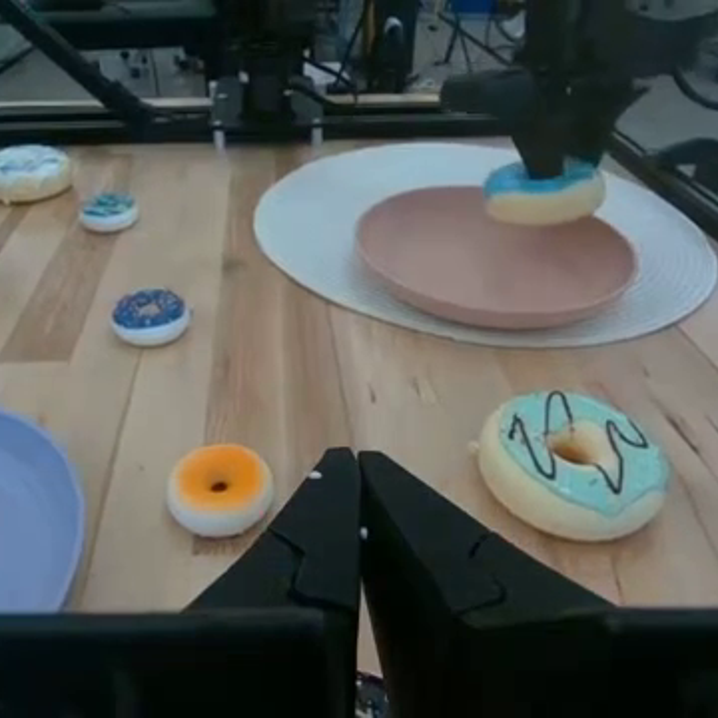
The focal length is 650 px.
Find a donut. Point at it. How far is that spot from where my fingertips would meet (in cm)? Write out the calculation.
Where the fingertips would meet: at (355, 474), depth ≈ 10.9 cm
Donut: at (545, 192), depth ≈ 43.1 cm
Forward = object depth − fingertip depth = 43.1 − 10.9 = 32.2 cm
Right of the fingertips ≈ 15.8 cm
Down from the fingertips ≈ -13.3 cm
Total distance = √(forward² + right² + down²) = √(32.2² + 15.8² + (-13.3)²) = 38.3 cm
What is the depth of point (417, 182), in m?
0.612
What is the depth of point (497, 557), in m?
0.068
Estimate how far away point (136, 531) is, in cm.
29.5
